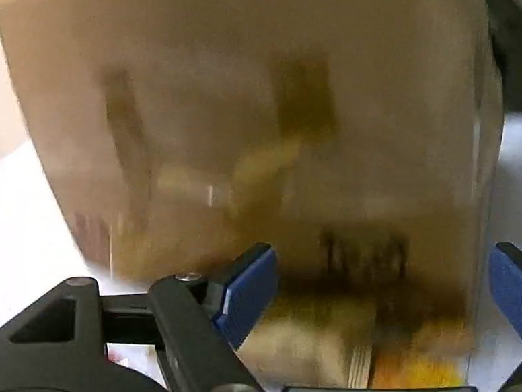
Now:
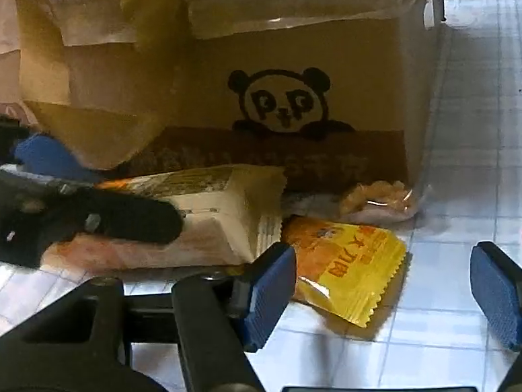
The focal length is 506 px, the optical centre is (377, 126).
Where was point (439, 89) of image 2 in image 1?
[485, 227]
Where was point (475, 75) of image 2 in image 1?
[516, 213]
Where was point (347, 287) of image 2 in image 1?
out of view
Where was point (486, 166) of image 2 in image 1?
out of view
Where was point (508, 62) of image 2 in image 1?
out of view
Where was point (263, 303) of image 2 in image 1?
on the gripper
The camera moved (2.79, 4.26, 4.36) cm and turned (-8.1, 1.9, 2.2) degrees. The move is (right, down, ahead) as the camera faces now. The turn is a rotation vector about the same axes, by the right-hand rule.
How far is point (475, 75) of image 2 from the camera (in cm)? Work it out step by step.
Match in image 1: (516, 213)
Lens distortion: too large to triangulate
Depth by eye ≈ 32.5 cm
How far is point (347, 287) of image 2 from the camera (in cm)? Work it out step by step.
Match in image 1: out of view, so can't triangulate
Depth by eye ≈ 17.5 cm
